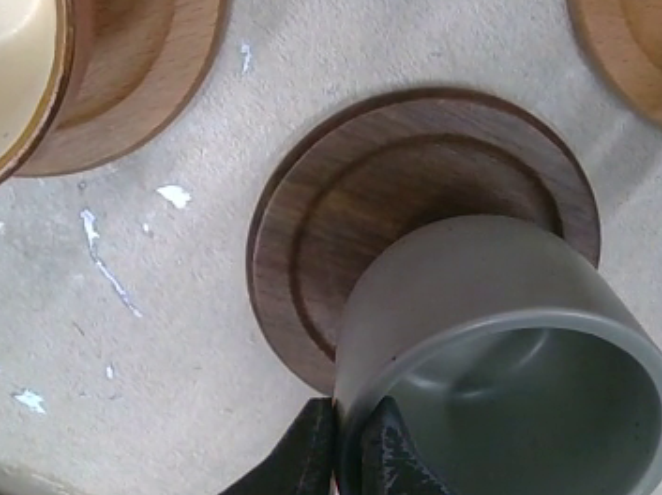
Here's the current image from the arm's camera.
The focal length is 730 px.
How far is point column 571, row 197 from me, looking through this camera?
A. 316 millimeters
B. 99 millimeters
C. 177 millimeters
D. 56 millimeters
C.
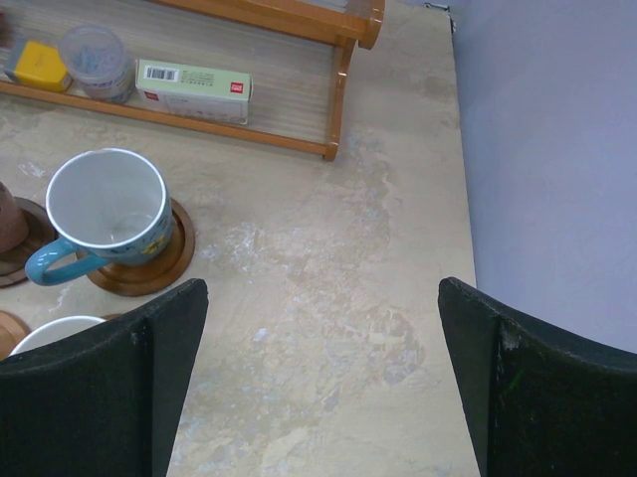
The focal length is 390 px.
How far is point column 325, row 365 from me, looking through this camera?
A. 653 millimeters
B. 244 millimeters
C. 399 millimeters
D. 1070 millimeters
C.
